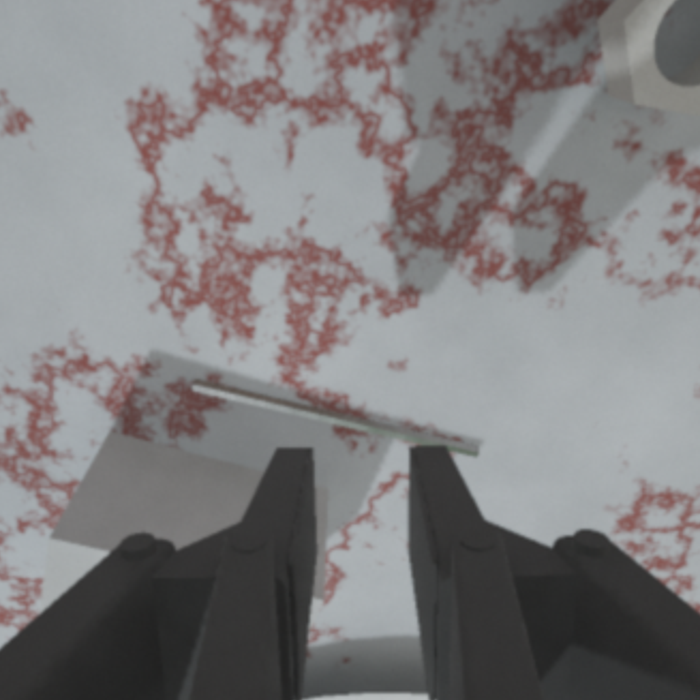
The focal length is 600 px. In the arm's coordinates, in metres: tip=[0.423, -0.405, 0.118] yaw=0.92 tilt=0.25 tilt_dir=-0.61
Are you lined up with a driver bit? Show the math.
Driver bit: pixel (332, 416)
Spot straight below the gripper: (358, 376)
Gap right in the picture: about -0.007 m
Gap up in the picture: about -0.010 m
Picture right, in the arm's axes = (cos(yaw), sin(yaw)) = (cos(0.92), sin(0.92)) = (0.606, 0.796)
Picture up, in the arm's axes = (-sin(yaw), cos(yaw)) = (-0.796, 0.606)
Move = gap right * picture right + gap up * picture up = -0.007 * (0.606, 0.796) + (-0.010) * (-0.796, 0.606) = (0.004, -0.012) m
Target = tip + move = (0.423, -0.405) + (0.004, -0.012) = (0.427, -0.417) m
Distance to move = sqrt(0.004^2 + (-0.012)^2) = 0.013 m
Lined up (within 0.02 m)? 0.013 < 0.02, so yes
